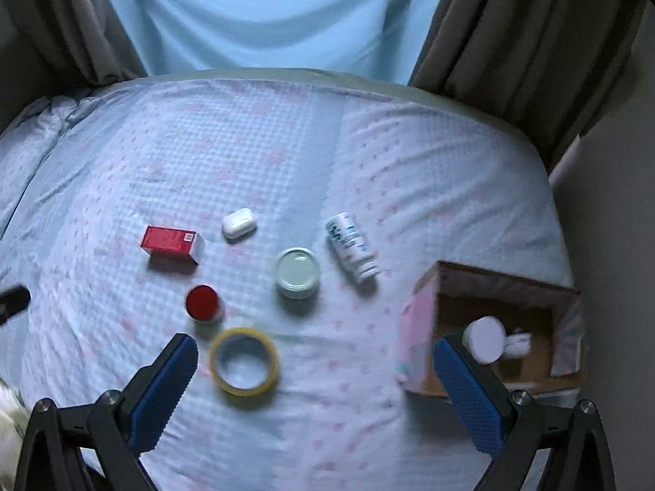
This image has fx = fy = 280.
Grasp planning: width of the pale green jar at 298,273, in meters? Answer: roughly 0.064m
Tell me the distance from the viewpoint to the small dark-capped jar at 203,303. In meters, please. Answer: Roughly 0.373m from the viewpoint.
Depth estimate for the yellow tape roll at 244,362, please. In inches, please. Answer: 14.8in, roughly.
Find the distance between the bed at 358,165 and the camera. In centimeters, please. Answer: Depth: 51.0cm.
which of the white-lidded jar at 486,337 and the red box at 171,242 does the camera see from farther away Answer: The red box is further.
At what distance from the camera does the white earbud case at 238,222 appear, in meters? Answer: It's about 0.445m away.
